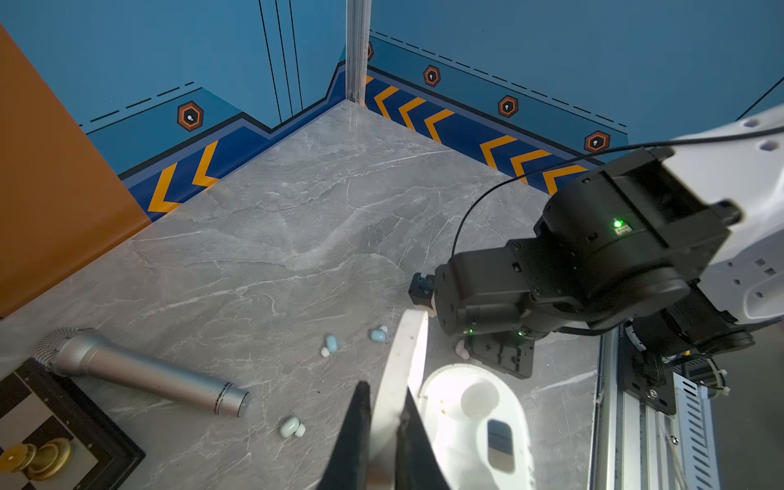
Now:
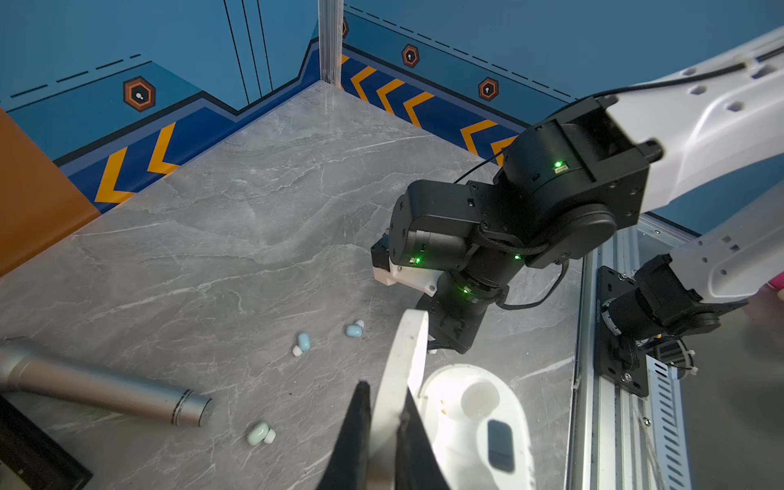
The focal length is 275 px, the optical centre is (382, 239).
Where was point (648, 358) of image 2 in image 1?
[676, 375]
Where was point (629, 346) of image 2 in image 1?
[654, 362]
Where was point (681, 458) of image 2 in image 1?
[712, 479]
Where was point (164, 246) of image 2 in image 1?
[207, 252]
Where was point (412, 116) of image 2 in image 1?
[432, 133]
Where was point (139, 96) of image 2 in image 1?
[189, 118]
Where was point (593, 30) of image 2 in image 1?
[612, 50]
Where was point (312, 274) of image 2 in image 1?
[338, 281]
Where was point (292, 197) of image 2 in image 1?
[320, 208]
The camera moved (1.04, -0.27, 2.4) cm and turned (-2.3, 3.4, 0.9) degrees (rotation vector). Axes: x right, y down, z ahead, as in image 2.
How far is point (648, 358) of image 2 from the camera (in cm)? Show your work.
Match in image 1: (676, 375)
Lens distortion: small, but non-square pixels can throw off triangulation
Depth ≈ 42.1 cm
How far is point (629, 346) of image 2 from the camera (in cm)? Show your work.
Match in image 1: (654, 362)
Lens distortion: small
Without the rotation = (654, 362) rotated by (2.3, -3.4, -0.9) degrees = (621, 339)
Parallax in x = 621 − 629 = -8 px, too small to triangulate
Depth ≈ 41.0 cm
